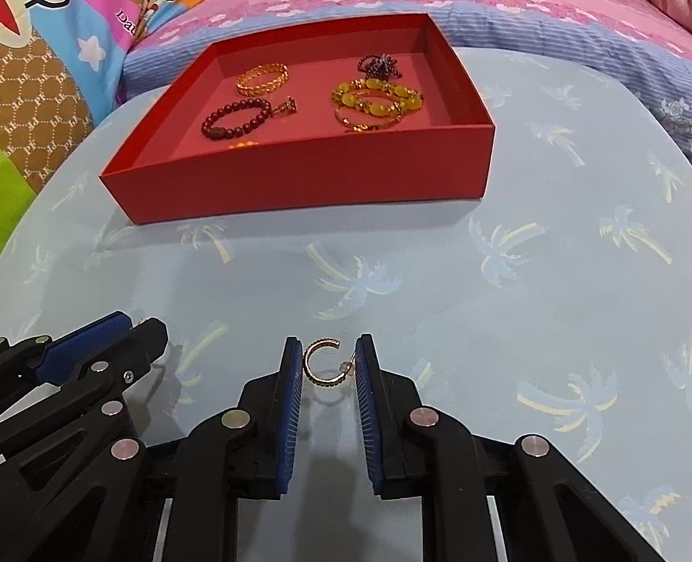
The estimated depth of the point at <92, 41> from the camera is 0.341 metres.
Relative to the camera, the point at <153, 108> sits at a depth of 0.240 metres.
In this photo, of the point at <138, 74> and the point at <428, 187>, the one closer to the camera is the point at <428, 187>.
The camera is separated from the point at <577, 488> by 0.055 metres.
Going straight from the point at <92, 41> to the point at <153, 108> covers 0.307 metres.
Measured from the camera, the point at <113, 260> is 0.214 metres away.
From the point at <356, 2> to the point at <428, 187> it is 0.382 metres.
